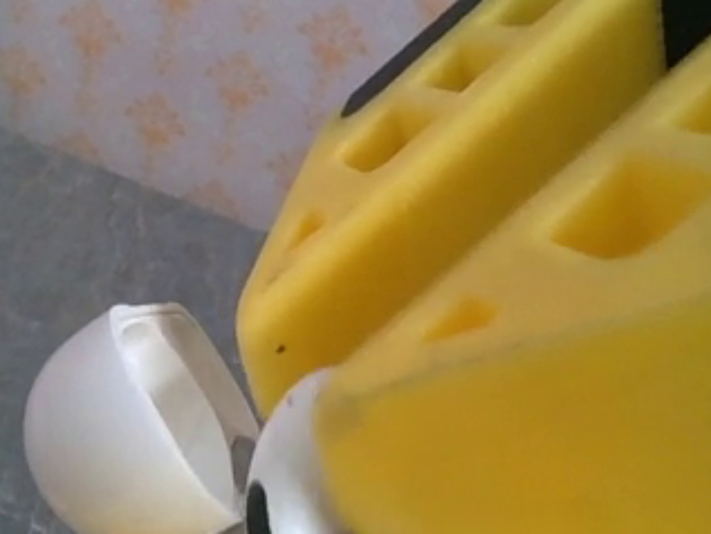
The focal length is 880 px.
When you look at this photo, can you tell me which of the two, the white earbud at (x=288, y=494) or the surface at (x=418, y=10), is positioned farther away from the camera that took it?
surface at (x=418, y=10)
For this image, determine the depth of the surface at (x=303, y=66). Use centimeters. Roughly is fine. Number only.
74
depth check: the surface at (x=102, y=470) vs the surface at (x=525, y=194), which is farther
surface at (x=525, y=194)
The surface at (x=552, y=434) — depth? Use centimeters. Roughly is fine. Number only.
6
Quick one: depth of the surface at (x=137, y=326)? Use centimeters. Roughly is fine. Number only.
7
